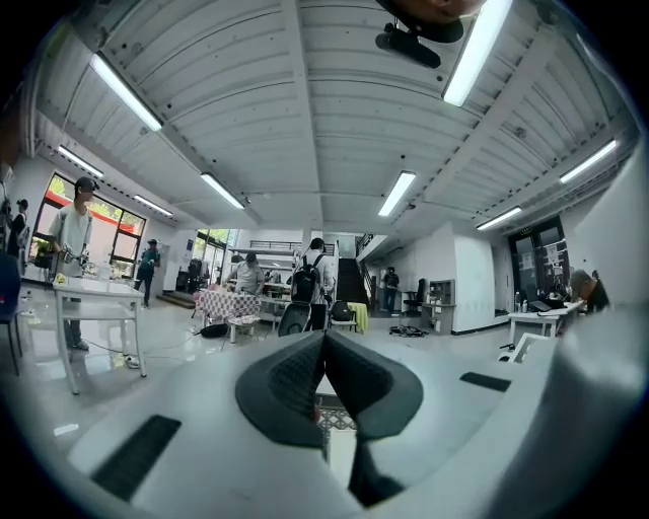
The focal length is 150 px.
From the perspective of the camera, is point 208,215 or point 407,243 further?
point 407,243

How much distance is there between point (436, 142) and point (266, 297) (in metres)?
4.512

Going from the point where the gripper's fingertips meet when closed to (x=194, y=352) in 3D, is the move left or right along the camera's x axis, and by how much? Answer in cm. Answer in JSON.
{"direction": "left", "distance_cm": 174.4}

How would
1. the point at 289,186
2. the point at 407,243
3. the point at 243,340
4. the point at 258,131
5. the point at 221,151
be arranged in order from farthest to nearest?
the point at 407,243 > the point at 289,186 > the point at 243,340 > the point at 221,151 > the point at 258,131

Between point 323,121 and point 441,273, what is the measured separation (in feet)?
13.801

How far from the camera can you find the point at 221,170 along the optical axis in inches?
90.08

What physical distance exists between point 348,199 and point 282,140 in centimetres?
179.8

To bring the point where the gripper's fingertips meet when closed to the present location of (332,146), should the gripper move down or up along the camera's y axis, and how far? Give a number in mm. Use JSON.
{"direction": "up", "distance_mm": 1588}

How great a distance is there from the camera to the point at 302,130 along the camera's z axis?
5.296ft

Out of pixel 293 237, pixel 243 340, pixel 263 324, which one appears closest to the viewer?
pixel 243 340

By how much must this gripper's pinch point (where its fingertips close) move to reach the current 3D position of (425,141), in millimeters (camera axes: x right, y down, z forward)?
(1339, -1578, 1383)

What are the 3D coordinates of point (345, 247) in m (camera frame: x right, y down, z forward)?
(0.961, -0.408, 6.411)

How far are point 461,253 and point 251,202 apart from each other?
17.315ft

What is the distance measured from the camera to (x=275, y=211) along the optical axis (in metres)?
3.875

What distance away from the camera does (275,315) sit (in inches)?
117.55

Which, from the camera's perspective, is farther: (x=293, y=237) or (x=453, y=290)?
(x=293, y=237)

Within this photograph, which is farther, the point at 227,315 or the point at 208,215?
the point at 208,215

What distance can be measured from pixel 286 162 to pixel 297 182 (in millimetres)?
541

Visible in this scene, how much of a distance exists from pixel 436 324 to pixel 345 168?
12.858ft

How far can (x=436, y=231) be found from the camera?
368.7cm

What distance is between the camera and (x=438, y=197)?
2500mm

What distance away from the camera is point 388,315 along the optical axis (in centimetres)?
403.8

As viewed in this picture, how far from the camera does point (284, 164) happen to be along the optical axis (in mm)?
2243

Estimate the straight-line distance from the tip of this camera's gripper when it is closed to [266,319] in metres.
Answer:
4.053

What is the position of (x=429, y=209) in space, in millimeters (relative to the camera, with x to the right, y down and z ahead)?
(2374, -1072, 2917)

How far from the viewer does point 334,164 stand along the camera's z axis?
219.3 centimetres

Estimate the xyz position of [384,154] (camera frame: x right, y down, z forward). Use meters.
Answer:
(0.892, -1.478, 1.864)
